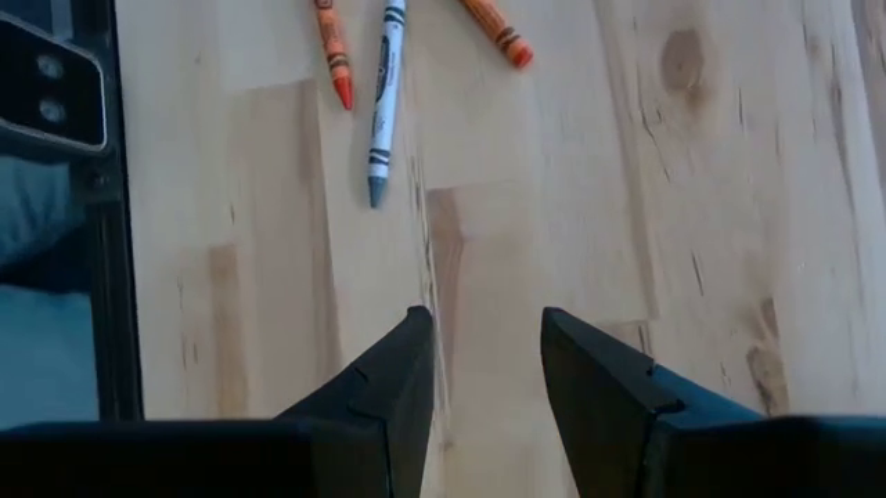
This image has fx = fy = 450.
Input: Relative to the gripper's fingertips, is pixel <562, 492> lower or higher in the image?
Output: lower
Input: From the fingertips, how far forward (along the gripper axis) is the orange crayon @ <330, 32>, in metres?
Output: ~0.118 m
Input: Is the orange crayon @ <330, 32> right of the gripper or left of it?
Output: left
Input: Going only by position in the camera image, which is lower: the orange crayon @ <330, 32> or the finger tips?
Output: the finger tips
